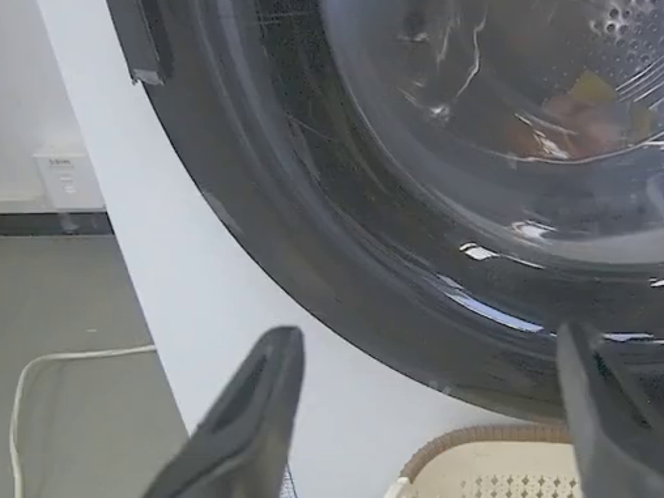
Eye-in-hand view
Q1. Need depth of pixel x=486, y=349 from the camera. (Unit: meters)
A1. 0.407 meters

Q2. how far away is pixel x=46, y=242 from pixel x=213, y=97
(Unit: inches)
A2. 36.2 inches

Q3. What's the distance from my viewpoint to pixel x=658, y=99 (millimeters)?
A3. 374 millimeters

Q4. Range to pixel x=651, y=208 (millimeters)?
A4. 386 millimeters

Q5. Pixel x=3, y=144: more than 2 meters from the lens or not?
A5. No

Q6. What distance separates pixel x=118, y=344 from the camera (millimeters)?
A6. 903 millimeters

